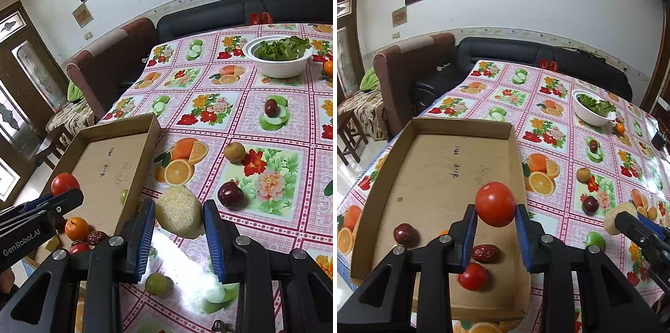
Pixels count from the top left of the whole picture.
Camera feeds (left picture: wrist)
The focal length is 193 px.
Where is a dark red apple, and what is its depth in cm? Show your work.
Pixel: (231, 194)
Edge pixels: (221, 203), (239, 187)
Apparent size = √((239 − 221)² + (203 − 187)²) = 24 px
True size ≈ 2.6 cm
Depth = focal length × true size ÷ apparent size = 193 × 2.6 ÷ 24 = 20.9 cm
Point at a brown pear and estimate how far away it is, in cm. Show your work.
Pixel: (234, 152)
Edge pixels: (227, 145), (243, 159)
Apparent size = √((243 − 227)² + (159 − 145)²) = 21 px
True size ≈ 2.7 cm
Depth = focal length × true size ÷ apparent size = 193 × 2.7 ÷ 21 = 24.8 cm
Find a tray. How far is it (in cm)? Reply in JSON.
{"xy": [122, 130], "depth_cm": 37.6}
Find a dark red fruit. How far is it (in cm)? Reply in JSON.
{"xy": [270, 107], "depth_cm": 26.5}
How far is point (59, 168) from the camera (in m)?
0.345
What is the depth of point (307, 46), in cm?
27.1
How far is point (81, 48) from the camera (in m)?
2.308
